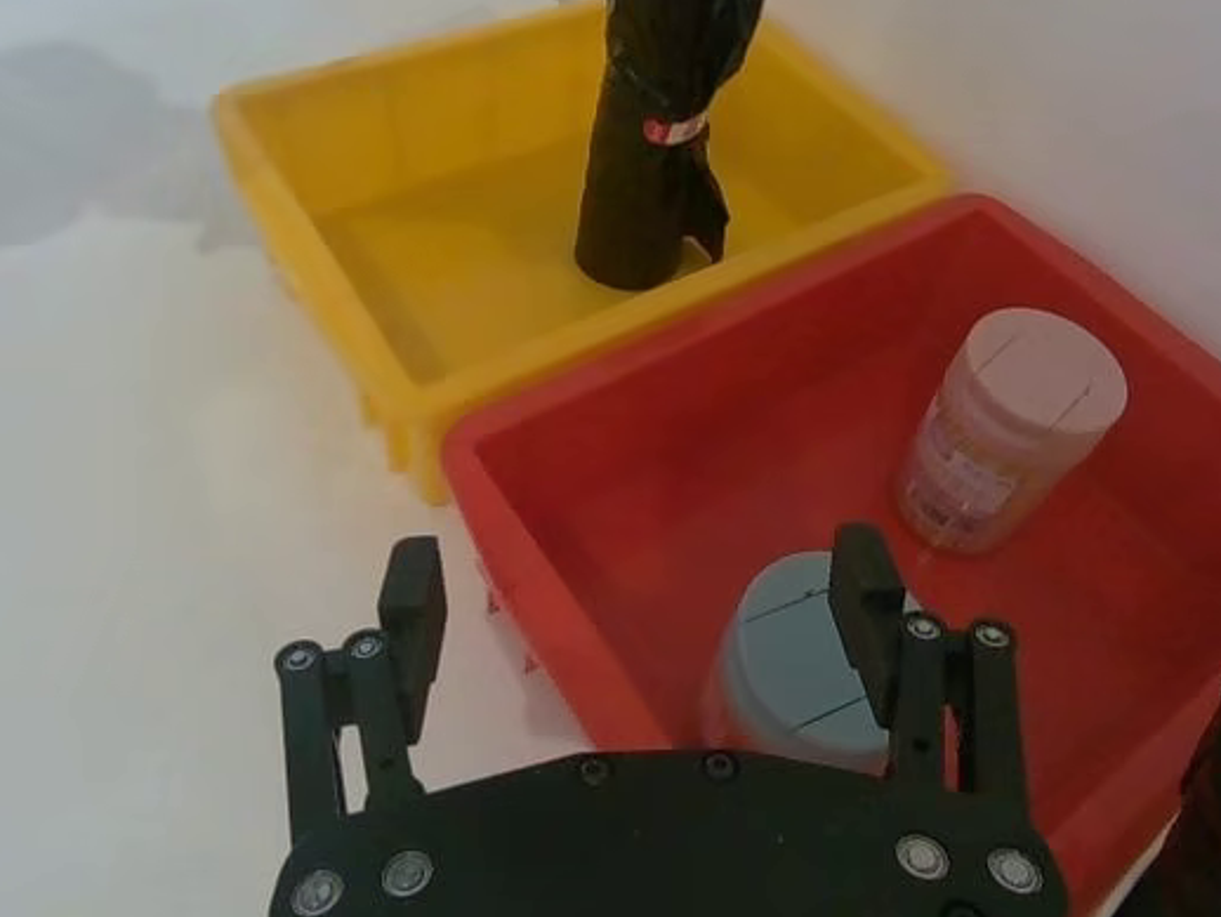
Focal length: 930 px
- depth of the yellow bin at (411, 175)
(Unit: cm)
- 42.1 cm, roughly.
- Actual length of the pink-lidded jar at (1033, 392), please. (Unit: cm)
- 8.7 cm, roughly.
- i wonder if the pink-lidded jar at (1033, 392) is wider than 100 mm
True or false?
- False
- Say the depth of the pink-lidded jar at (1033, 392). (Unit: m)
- Roughly 0.275 m.
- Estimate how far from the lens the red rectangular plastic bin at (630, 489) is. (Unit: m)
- Roughly 0.329 m.
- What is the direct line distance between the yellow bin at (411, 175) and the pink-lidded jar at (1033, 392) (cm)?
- About 27.6 cm, straight-line.
